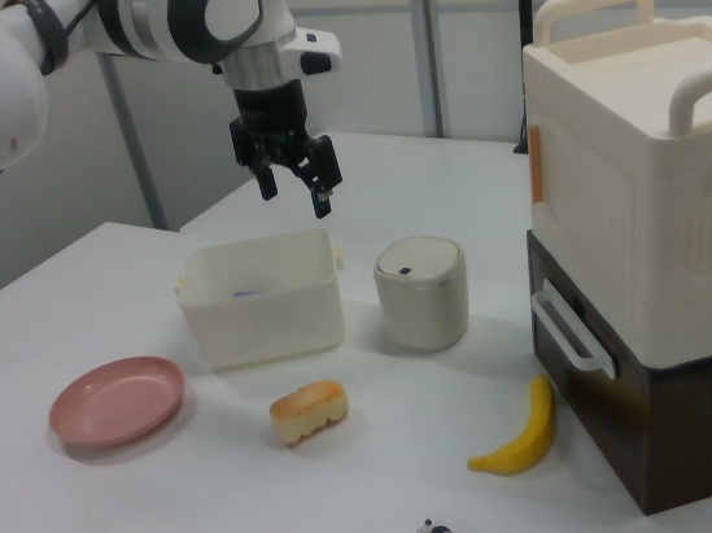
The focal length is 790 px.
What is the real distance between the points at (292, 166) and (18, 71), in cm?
36.7
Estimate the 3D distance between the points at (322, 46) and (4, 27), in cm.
33.3
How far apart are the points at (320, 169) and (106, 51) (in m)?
0.25
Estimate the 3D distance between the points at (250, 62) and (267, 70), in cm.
1.9
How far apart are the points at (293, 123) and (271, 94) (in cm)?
4.1
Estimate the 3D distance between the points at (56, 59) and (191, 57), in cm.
12.1
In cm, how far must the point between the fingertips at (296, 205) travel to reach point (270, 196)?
4.3
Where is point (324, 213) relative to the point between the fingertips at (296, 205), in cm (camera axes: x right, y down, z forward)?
4.0, 1.4, -3.8
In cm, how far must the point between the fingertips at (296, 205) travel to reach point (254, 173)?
6.4
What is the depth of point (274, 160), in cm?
93.0
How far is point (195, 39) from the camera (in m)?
0.72
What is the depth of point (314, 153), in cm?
87.6
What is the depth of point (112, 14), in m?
0.73
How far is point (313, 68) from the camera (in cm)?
84.0
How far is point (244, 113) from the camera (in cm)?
87.1
